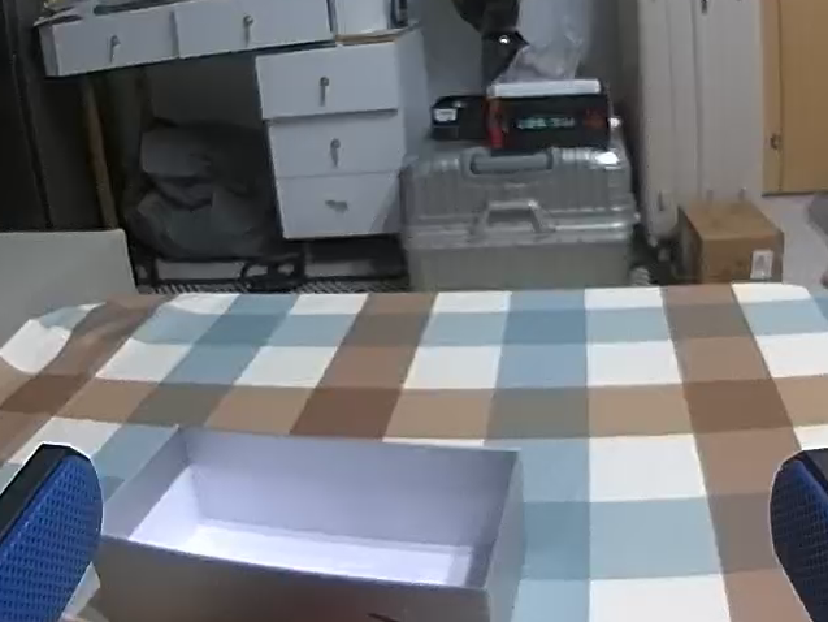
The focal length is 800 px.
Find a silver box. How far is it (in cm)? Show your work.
Pixel: (551, 216)
Opposite edges: (403, 223), (634, 206)
Span in the image = sqrt((634 - 403)**2 + (223 - 206)**2) = 232 px
Actual span ~ 47.2 cm
Distance = focal length * actual span / span in the image = 800 * 47.2 / 232 = 162.8 cm
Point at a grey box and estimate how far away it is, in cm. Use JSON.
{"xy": [371, 517], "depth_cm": 38.5}
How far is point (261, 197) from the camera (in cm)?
212.0
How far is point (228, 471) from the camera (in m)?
0.397
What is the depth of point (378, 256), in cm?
200.0
